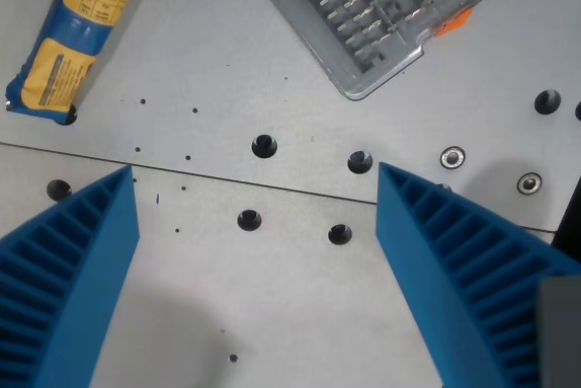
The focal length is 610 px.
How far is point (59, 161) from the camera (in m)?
0.441
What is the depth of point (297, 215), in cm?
46.4
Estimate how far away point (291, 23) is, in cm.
39.6
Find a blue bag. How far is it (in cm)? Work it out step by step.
Location: (87, 14)
Edges: (52, 3), (111, 30)
Size in pixels = √((111 - 52)² + (30 - 3)²) = 65 px
Real size ≈ 3.8 cm
Depth = focal length × real size / size in pixels = 610 × 3.8 / 65 = 35.7 cm
